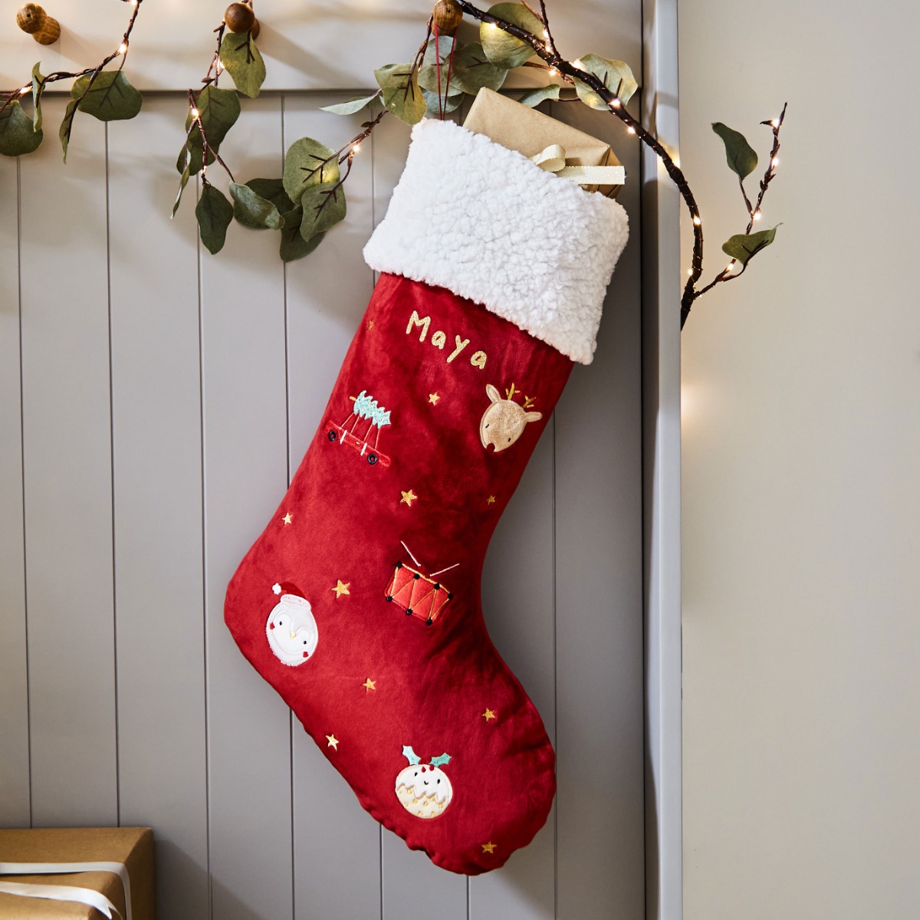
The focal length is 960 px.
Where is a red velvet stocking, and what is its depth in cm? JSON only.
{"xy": [413, 553], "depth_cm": 72.6}
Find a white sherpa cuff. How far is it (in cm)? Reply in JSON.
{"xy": [502, 235], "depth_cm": 69.6}
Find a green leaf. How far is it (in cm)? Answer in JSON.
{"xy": [213, 123], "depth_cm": 75.6}
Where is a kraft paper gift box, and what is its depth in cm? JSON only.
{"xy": [537, 133], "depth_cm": 71.5}
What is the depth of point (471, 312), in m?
0.705
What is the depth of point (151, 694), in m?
0.819
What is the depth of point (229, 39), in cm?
74.5
